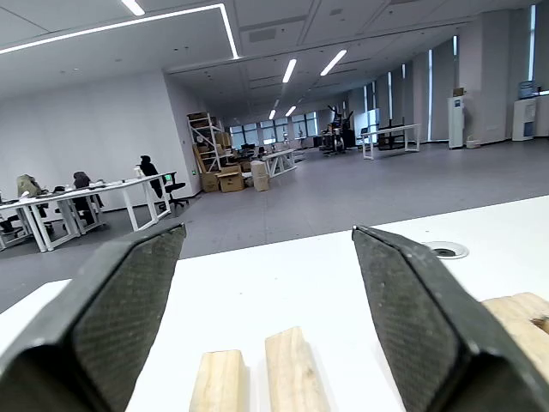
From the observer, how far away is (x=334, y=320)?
0.895 ft

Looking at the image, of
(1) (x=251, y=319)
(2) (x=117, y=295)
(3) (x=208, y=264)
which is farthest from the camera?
(3) (x=208, y=264)

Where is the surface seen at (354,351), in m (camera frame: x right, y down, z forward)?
(0.072, 0.118, 0.232)

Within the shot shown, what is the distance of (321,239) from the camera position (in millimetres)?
477

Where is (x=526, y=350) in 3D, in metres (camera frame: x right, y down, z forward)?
(0.173, 0.090, 0.176)

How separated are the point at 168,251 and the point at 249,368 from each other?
0.191m

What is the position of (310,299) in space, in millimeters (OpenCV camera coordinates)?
(44, 97, 314)

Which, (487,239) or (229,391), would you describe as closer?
(229,391)

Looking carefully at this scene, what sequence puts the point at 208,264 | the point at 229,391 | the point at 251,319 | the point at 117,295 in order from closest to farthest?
the point at 117,295 → the point at 229,391 → the point at 251,319 → the point at 208,264

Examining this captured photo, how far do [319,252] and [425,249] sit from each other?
369mm

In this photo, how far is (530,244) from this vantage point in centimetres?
34.9

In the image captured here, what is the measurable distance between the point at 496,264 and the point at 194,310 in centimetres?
37.9

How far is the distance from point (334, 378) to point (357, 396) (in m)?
0.021

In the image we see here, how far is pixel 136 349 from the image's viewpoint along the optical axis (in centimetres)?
6.7

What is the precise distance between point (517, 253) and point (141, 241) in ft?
1.434

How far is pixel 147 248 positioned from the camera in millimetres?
73

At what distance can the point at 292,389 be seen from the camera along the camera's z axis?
0.184 m

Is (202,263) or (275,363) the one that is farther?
(202,263)

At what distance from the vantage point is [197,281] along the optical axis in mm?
401

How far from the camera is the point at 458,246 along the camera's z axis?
373 mm

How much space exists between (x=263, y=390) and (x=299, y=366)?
0.127 ft

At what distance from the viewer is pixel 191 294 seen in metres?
0.370
